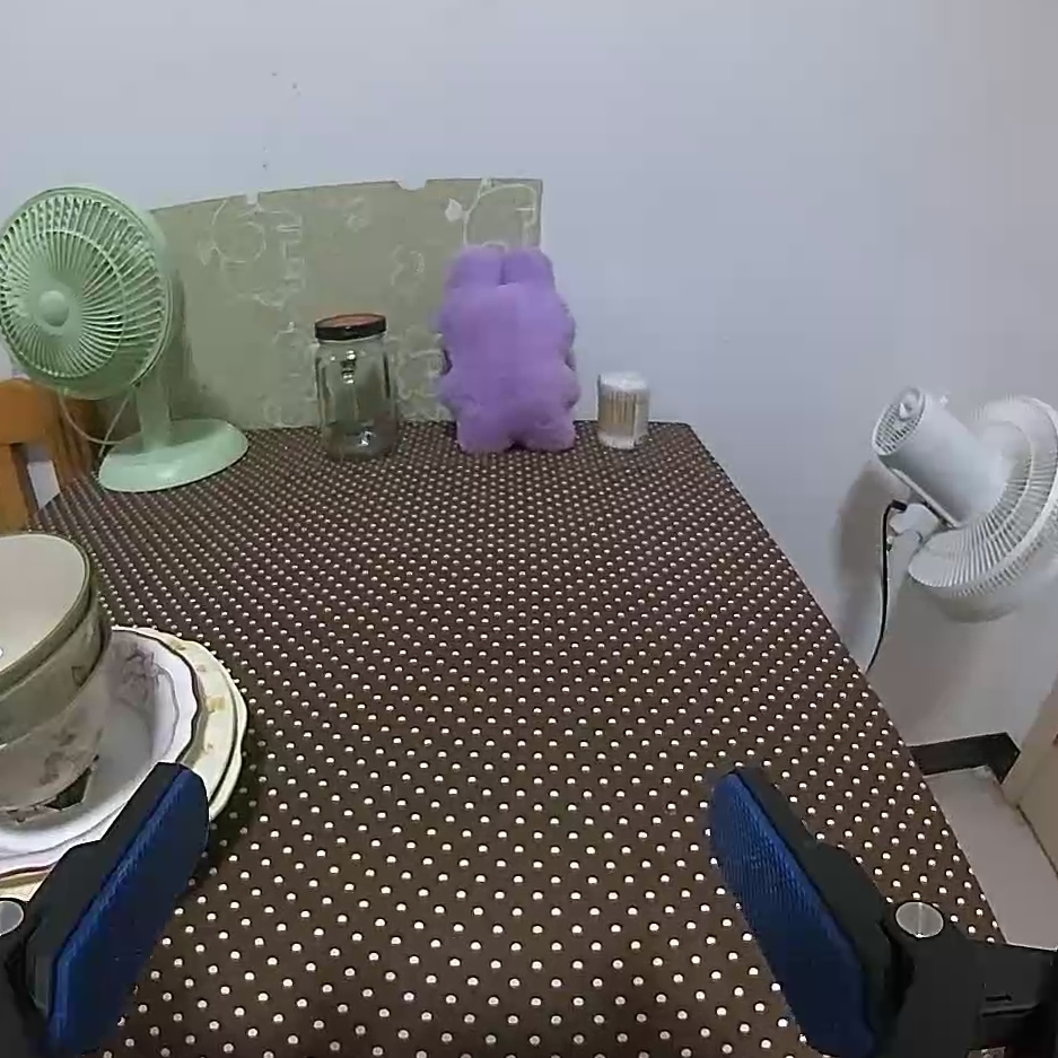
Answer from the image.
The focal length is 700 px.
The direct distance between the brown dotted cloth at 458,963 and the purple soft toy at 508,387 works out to 52.6 centimeters.
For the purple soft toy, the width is 12.4 centimeters.
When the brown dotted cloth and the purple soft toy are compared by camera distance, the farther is the purple soft toy.
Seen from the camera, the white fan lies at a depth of 57.9 centimeters.
